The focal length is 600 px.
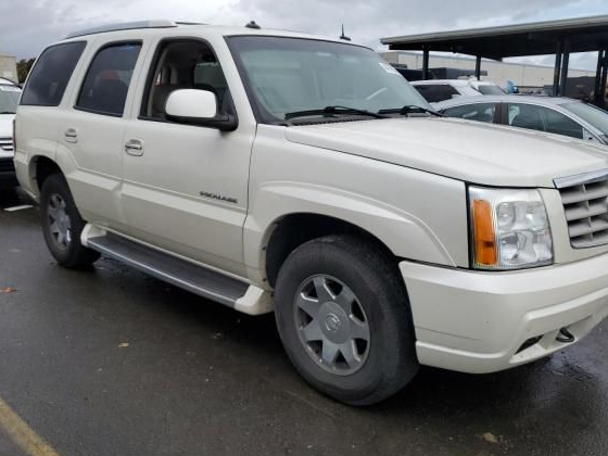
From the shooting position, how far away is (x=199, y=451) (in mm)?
2756

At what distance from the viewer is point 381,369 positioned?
2.83m

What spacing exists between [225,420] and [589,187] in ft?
6.94

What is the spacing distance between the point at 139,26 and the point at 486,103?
4.94m

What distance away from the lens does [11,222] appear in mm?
7747

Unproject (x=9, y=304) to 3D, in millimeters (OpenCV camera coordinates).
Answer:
(-2265, 588, 4655)

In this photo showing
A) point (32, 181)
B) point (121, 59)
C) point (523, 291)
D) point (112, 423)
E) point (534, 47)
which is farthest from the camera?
point (534, 47)

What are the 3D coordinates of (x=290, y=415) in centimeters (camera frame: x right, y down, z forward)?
(-7, 95, 305)

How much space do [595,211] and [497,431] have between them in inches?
46.1

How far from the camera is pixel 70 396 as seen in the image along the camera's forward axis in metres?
3.24

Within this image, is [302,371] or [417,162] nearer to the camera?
[417,162]

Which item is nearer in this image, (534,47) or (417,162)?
(417,162)

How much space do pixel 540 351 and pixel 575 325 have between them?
0.90ft

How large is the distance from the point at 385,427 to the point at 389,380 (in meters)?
0.28

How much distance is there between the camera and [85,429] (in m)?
2.93

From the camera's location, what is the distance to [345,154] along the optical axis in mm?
2842

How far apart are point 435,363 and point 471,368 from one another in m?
0.16

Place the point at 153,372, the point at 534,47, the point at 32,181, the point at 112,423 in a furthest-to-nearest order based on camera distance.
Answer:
the point at 534,47
the point at 32,181
the point at 153,372
the point at 112,423

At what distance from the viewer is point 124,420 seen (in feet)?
9.86

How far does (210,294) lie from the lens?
3.53 metres

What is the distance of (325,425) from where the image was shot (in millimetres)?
2961

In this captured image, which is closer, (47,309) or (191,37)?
(191,37)

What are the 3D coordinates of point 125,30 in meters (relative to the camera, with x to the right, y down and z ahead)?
(-1.33, -1.47, 4.48)
